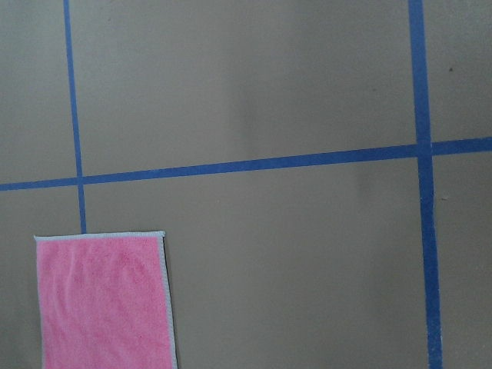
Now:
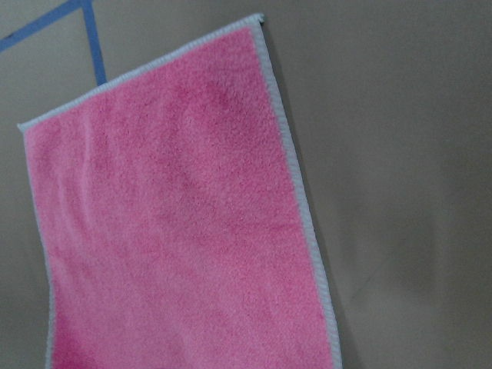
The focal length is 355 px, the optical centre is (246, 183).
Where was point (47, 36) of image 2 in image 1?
[57, 194]
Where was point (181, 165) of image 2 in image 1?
[118, 295]
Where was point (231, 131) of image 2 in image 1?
[143, 287]
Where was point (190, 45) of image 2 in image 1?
[129, 234]
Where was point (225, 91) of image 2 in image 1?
[143, 265]
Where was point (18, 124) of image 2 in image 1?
[34, 236]
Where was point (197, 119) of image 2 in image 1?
[128, 274]
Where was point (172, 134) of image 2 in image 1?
[115, 277]
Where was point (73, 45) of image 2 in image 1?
[70, 206]
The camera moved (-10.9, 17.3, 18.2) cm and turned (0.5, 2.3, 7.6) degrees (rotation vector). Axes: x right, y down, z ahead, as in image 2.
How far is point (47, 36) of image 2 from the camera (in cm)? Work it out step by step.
Same point in image 1: (57, 194)
Lens distortion: small
Corrected for the turn = (57, 194) rotated by (-0.5, -2.3, -7.6) degrees = (42, 224)
Parallax in y = 224 - 36 = 188 px
Pixels from centre = 224 - 183 = 41 px
Depth = (focal length * move down - pixels from centre * move ahead) / parallax = (355 * 17.3 - 41 * 18.2) / 188 = (6141.5 - 746.2) / 188 = 5395.3 / 188 = 28.7 cm
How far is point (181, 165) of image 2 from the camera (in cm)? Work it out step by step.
Same point in image 1: (118, 295)
Lens distortion: small
Corrected for the turn = (118, 295) rotated by (-0.5, -2.3, -7.6) degrees = (118, 317)
Parallax in y = 317 - 165 = 152 px
Pixels from centre = 317 - 183 = 134 px
Depth = (focal length * move down - pixels from centre * move ahead) / parallax = (355 * 17.3 - 134 * 18.2) / 152 = (6141.5 - 2438.8) / 152 = 3702.7 / 152 = 24.4 cm
